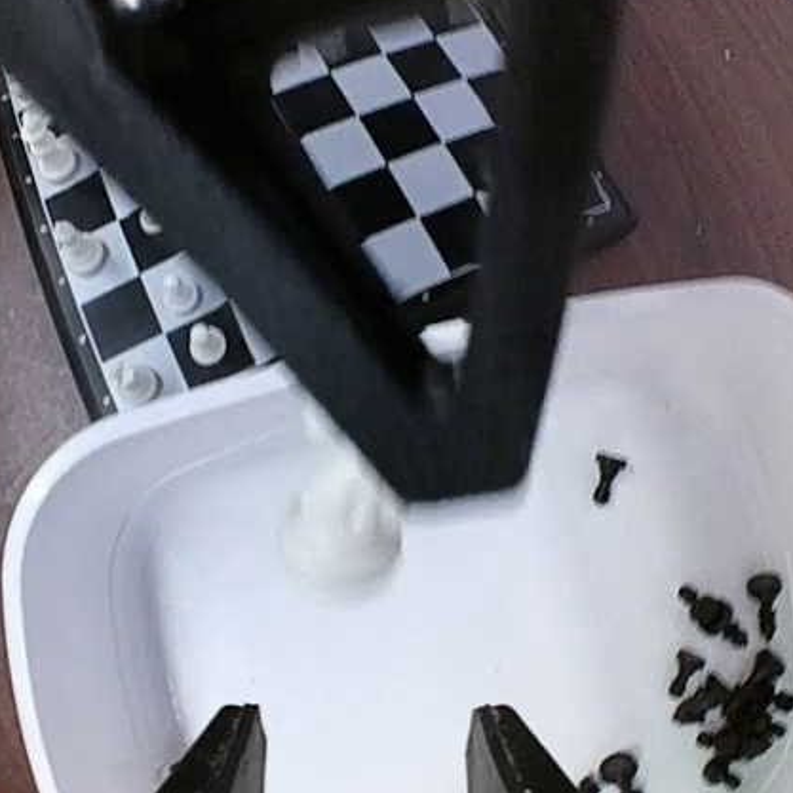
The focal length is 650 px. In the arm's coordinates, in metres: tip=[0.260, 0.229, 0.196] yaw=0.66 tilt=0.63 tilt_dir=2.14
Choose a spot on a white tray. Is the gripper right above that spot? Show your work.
White tray: at (153, 607)
Where the gripper would land: (337, 609)
Offset right in the picture ≈ -0.083 m
Offset up in the picture ≈ 0.000 m
Picture right, in the arm's axes = (cos(yaw), sin(yaw)) = (cos(0.66), sin(0.66)) = (0.790, 0.613)
Picture up, in the arm's axes = (-sin(yaw), cos(yaw)) = (-0.613, 0.790)
Move = offset right × picture right + offset up × picture up = -0.083 × (0.790, 0.613) + 0.000 × (-0.613, 0.790) = (-0.066, -0.051) m
Goal = tip + move = (0.260, 0.229) + (-0.066, -0.051) = (0.194, 0.178) m
Length of the move = √((-0.066)² + (-0.051)²) = 0.083 m
Lined up (within 0.02 m)? 0.083 ≥ 0.02, so no
